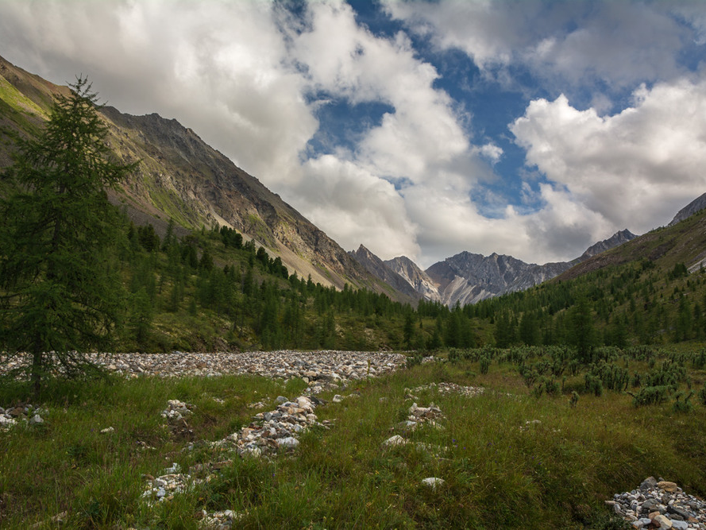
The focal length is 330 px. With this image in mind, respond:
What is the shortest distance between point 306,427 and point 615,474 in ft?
25.2

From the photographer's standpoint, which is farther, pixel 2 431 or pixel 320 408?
pixel 320 408

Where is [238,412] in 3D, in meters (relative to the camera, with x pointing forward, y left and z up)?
(10.68, 3.65, -4.75)

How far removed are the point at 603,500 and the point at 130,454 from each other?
33.2 feet

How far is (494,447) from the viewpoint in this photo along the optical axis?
25.1 feet

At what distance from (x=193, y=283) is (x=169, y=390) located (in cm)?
7267

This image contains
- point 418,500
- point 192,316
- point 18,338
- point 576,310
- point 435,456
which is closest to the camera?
point 418,500

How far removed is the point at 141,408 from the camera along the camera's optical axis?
9850 millimetres

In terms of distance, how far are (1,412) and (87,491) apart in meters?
5.78

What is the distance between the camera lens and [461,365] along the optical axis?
2479 centimetres

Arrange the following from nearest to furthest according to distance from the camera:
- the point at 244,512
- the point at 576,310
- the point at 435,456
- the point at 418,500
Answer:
the point at 244,512
the point at 418,500
the point at 435,456
the point at 576,310

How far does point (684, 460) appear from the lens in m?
8.63

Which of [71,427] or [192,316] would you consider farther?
[192,316]

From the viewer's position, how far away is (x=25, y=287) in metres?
9.47

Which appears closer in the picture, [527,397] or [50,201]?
[50,201]

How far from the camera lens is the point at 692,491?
25.2 feet

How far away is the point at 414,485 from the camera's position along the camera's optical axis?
233 inches

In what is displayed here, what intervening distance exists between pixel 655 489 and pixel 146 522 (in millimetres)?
10409

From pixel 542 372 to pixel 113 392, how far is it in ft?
75.5

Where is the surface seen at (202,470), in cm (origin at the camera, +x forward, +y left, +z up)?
(608, 274, -375)

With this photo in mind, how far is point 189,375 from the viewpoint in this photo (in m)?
15.6

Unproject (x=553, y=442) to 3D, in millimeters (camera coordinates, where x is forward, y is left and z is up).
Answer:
(8098, -5059, -4493)

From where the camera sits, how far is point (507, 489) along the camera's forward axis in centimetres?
627
